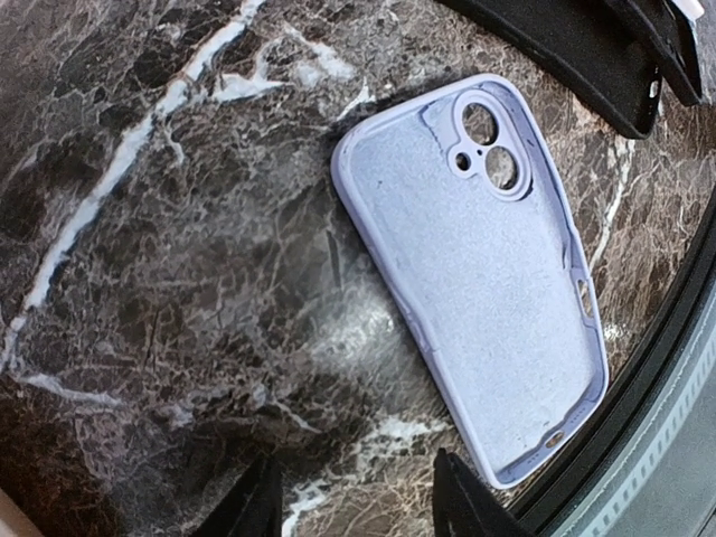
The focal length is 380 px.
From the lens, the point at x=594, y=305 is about 13.5 cm away.
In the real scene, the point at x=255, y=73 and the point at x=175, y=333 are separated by 8.0 cm, point to point.
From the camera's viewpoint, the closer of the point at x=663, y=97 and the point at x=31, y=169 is the point at x=31, y=169.
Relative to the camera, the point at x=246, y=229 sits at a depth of 10.6 cm.
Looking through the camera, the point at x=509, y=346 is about 13.3 cm away.
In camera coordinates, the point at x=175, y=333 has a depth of 10.1 cm.
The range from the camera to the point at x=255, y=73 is 10.2 cm.
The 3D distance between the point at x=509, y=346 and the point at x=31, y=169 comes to 17.1 cm.
